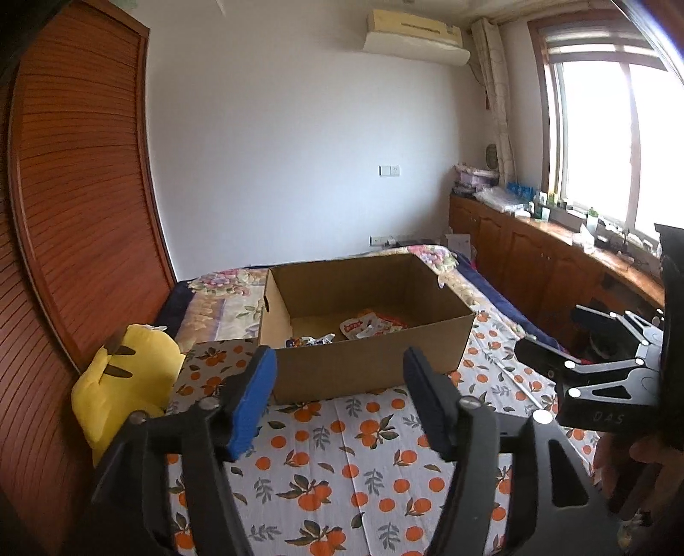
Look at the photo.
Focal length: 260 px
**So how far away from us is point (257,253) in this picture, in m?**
Around 2.1 m

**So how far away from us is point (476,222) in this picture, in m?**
Around 1.8 m

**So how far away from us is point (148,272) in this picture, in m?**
Around 0.9 m

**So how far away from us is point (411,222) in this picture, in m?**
Around 2.2 m

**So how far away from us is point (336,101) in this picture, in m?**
Around 1.6 m

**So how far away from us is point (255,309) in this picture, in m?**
Around 1.1 m

